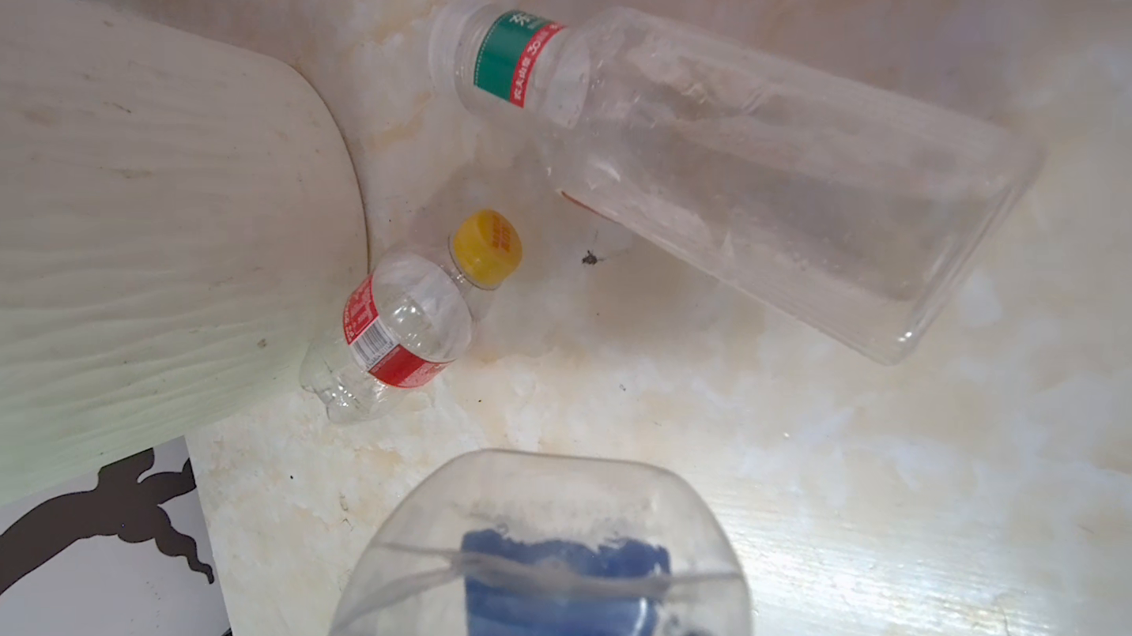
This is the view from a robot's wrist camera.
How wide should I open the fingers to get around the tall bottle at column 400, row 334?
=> 5.8 centimeters, roughly.
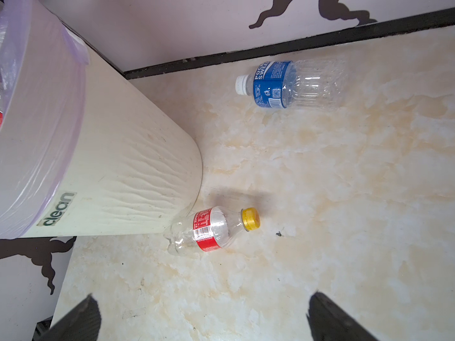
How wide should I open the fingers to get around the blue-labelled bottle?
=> 6.6 centimeters, roughly.
